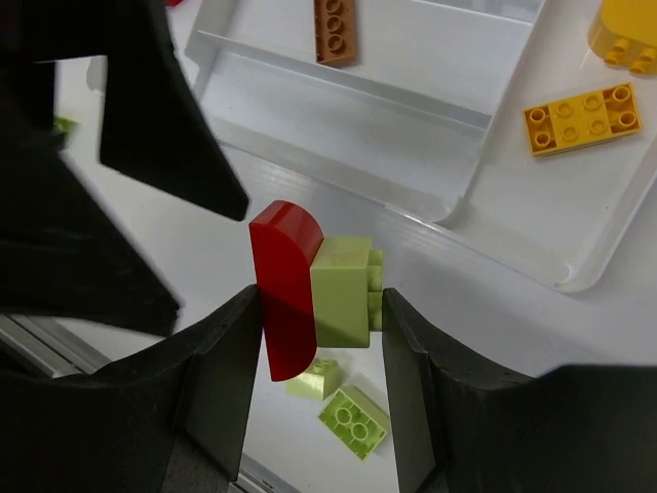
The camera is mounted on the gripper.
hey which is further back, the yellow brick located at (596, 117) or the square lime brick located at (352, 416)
The square lime brick.

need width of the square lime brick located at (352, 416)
4.7 cm.

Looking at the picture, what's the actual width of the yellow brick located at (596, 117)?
3.3 cm.

